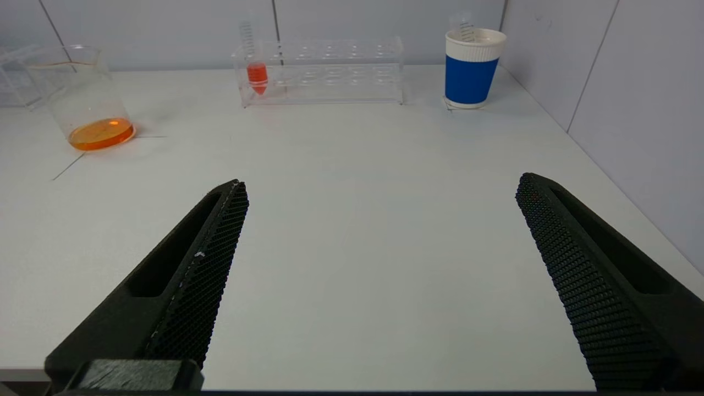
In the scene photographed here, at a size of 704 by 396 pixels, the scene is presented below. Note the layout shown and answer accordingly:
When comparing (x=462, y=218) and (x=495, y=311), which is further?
(x=462, y=218)

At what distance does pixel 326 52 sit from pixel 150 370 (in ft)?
2.190

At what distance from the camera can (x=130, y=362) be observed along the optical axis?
0.062 m

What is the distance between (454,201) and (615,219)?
0.143m

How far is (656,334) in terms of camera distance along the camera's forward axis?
6.7 cm

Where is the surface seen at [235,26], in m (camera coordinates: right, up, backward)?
(-0.212, 0.314, -0.634)

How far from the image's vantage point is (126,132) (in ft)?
1.501

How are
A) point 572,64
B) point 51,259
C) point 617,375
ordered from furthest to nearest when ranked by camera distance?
point 572,64, point 51,259, point 617,375

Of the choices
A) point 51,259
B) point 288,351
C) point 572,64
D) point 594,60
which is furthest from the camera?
point 572,64

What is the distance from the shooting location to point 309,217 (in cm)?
33.2

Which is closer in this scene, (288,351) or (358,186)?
(288,351)

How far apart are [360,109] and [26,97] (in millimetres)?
515

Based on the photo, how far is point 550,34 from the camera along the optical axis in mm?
479

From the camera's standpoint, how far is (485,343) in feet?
0.757

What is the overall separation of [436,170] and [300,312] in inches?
8.54

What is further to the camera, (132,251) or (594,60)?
(594,60)

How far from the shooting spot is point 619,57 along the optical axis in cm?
35.3

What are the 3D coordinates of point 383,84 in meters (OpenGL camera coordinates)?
(0.045, 0.181, -0.551)

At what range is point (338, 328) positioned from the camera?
0.242 meters

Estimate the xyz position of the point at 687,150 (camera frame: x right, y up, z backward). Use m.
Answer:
(0.264, 0.041, -0.282)

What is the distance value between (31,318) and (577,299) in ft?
1.096

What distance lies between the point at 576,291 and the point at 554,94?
0.468 meters

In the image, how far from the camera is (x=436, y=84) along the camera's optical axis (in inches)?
22.75
